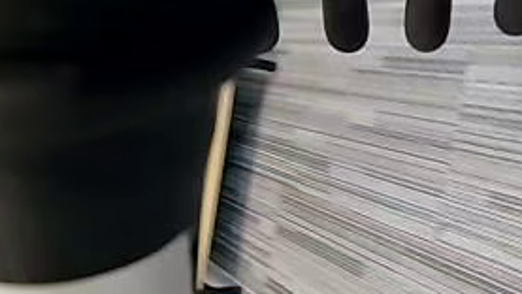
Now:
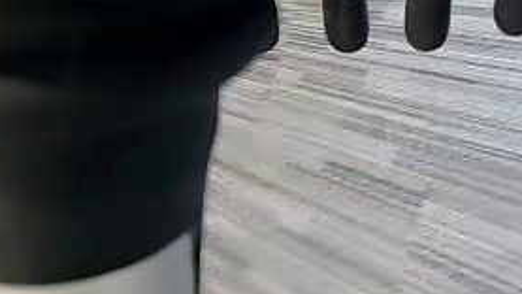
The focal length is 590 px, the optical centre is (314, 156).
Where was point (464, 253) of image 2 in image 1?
[505, 100]
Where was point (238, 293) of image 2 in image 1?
[323, 188]
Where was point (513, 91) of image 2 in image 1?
out of view
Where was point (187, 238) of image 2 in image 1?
on the gripper
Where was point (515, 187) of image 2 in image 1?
out of view
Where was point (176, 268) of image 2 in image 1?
on the gripper
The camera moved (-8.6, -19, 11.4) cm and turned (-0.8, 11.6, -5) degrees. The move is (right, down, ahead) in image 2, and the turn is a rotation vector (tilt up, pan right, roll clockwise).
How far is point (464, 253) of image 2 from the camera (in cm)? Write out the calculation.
Same point in image 1: (505, 100)
Lens distortion: small
With the camera's turn undone = (505, 100) rotated by (0.8, -11.6, 5) degrees = (384, 105)
Disparity in y = 105 - 253 = -148 px
Pixels from centre = 105 - 156 = -51 px
Depth = (focal length * move down - pixels from centre * move ahead) / disparity = (590 * (-19) - (-51) * 11.4) / (-148) = (-11210 - (-581.4)) / (-148) = -10628.6 / (-148) = 71.8 cm
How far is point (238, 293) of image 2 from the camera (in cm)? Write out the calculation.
Same point in image 1: (323, 188)
Lens distortion: small
With the camera's turn undone = (323, 188) rotated by (0.8, -11.6, 5) degrees = (200, 176)
Disparity in y = 176 - 293 = -117 px
Pixels from centre = 176 - 156 = 20 px
Depth = (focal length * move down - pixels from centre * move ahead) / disparity = (590 * (-19) - 20 * 11.4) / (-117) = (-11210 - 228) / (-117) = -11438 / (-117) = 97.8 cm
